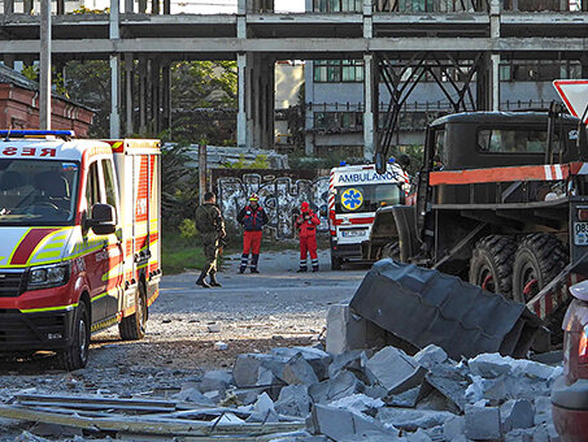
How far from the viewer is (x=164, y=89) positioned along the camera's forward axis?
7343 cm

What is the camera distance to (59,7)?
73903 mm

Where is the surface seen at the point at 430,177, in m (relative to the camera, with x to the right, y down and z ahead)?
(1.79, -0.57, 16.63)

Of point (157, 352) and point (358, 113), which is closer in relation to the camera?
point (157, 352)

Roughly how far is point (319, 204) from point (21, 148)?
107 feet

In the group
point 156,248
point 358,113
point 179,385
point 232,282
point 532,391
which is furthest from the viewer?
point 358,113

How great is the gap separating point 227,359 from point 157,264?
4.36m

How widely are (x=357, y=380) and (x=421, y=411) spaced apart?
813mm

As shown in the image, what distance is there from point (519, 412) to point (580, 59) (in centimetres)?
6331

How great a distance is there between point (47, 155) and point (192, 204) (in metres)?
32.6

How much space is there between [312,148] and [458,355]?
226 ft

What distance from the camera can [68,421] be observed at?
27.3ft

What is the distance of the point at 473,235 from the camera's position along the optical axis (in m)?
15.9

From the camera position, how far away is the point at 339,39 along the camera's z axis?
64.0 m

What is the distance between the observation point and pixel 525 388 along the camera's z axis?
8978mm

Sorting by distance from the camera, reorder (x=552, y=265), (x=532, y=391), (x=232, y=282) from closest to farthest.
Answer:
(x=532, y=391), (x=552, y=265), (x=232, y=282)

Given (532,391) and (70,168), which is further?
(70,168)

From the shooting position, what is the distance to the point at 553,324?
41.5ft

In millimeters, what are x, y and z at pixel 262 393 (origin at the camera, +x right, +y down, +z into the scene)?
(-236, 1304, 9596)

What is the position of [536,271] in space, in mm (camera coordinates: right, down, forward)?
(2581, 531, 13381)

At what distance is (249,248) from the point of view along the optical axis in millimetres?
30454

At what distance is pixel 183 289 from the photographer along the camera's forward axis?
80.7 ft

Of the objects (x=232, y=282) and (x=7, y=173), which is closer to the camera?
(x=7, y=173)
